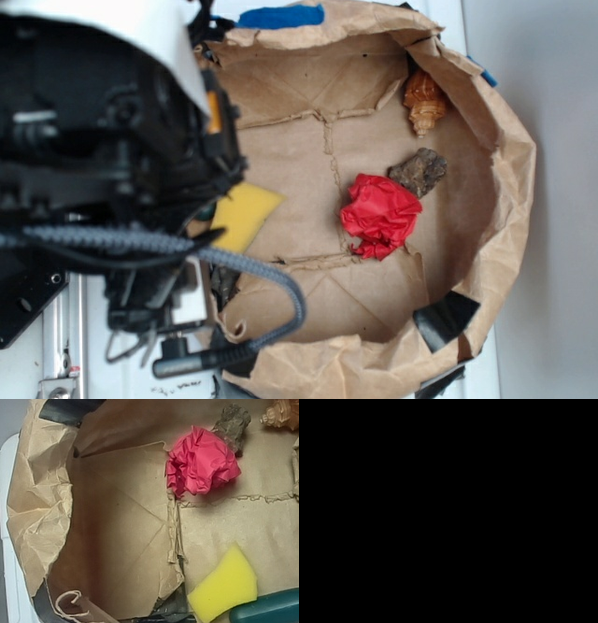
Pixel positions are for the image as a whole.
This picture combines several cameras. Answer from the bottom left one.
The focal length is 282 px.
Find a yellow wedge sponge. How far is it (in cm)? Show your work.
Position in the image: (222, 587)
Opposite edges: (188, 600), (252, 568)
Size in pixels = √((252 − 188)² + (600 − 568)²) = 72 px
Actual size ≈ 5.4 cm
Depth = focal length × actual size / size in pixels = 282 × 5.4 / 72 = 21.2 cm
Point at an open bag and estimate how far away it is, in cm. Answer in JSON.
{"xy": [43, 511], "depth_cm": 15.9}
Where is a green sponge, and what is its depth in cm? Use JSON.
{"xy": [277, 608], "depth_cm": 21.3}
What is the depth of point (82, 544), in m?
0.25
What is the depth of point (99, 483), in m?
0.26
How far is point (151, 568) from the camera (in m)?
0.24
